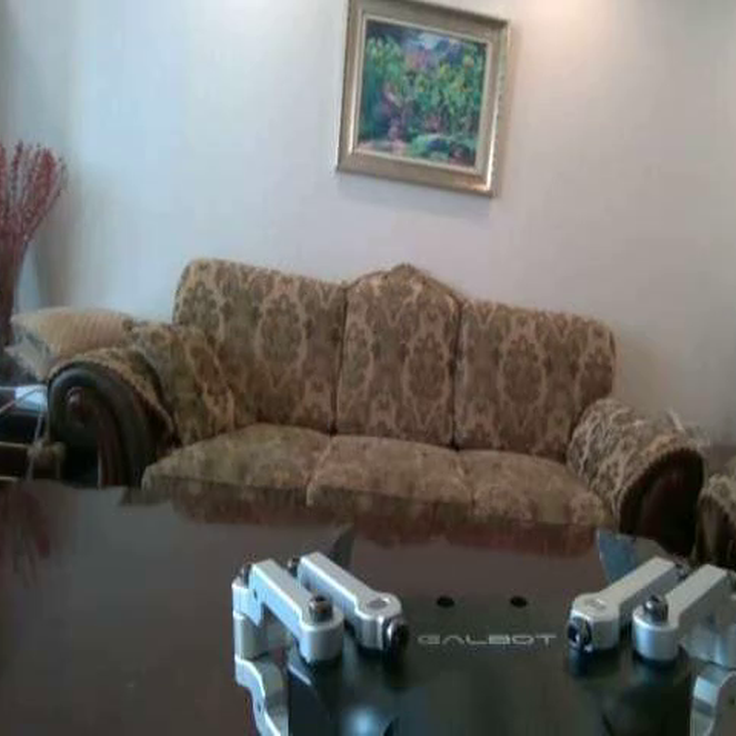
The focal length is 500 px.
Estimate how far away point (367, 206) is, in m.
2.579
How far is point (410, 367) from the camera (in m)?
2.327
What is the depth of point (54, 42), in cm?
239.1
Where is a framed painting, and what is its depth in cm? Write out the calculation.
Location: (425, 65)
Opposite edges: (344, 89), (502, 102)
Apparent span = sqrt((502 - 344)**2 + (102 - 89)**2) = 159 px
Real span ~ 79.7 cm
Depth = focal length * real span / apparent span = 500 * 79.7 / 159 = 250.6 cm
